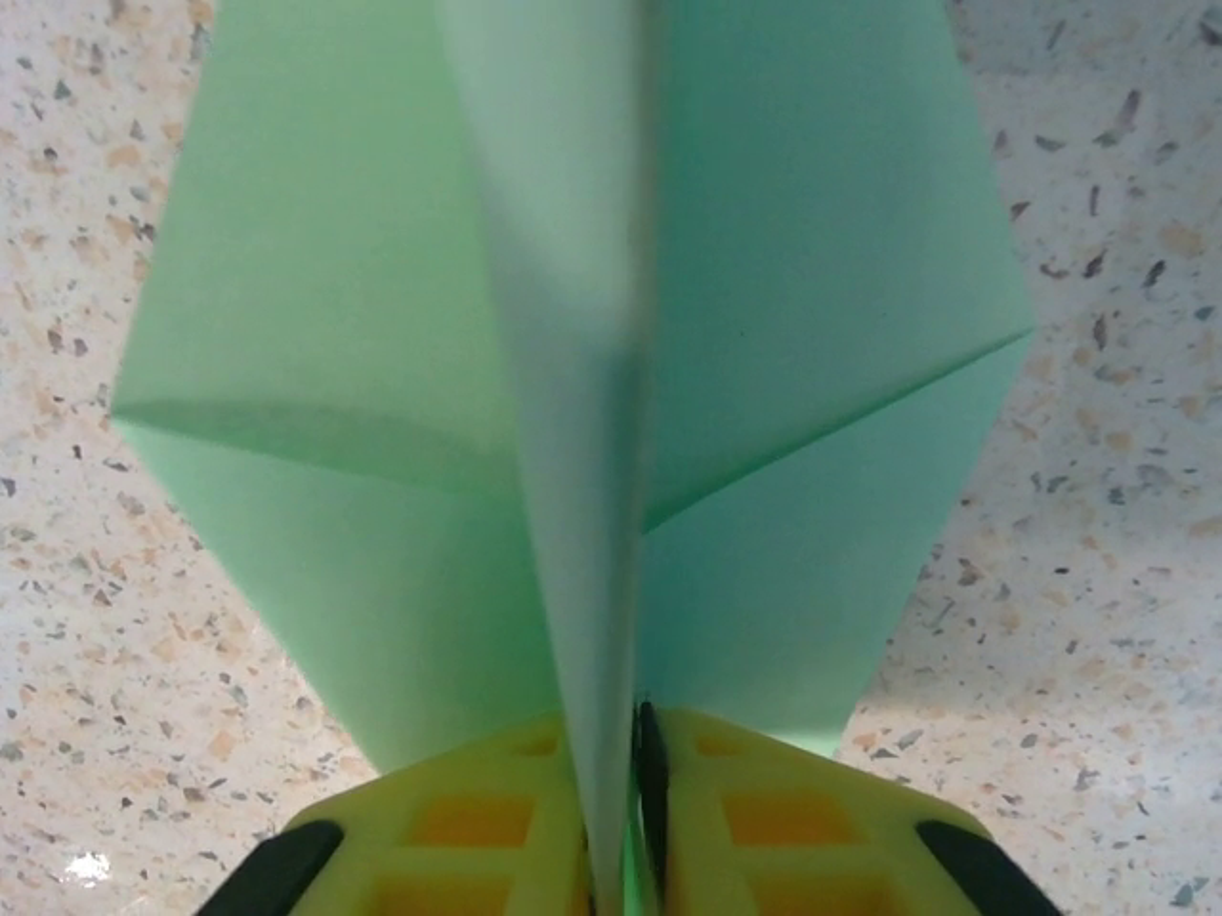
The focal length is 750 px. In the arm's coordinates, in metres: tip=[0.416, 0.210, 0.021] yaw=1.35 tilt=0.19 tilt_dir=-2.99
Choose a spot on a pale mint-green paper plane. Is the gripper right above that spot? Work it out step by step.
Pale mint-green paper plane: pixel (575, 348)
Where the gripper would land: (624, 743)
Gap right in the picture ≈ -0.004 m
Gap up in the picture ≈ 0.049 m
Picture right, in the arm's axes = (cos(yaw), sin(yaw)) = (cos(1.35), sin(1.35)) = (0.219, 0.976)
Picture up, in the arm's axes = (-sin(yaw), cos(yaw)) = (-0.976, 0.219)
Move = gap right * picture right + gap up * picture up = -0.004 * (0.219, 0.976) + 0.049 * (-0.976, 0.219) = (-0.049, 0.007) m
Goal = tip + move = (0.416, 0.210) + (-0.049, 0.007) = (0.367, 0.217) m
Length of the move = sqrt((-0.049)^2 + 0.007^2) = 0.049 m
Lined up (within 0.02 m)? 0.049 >= 0.02, so no
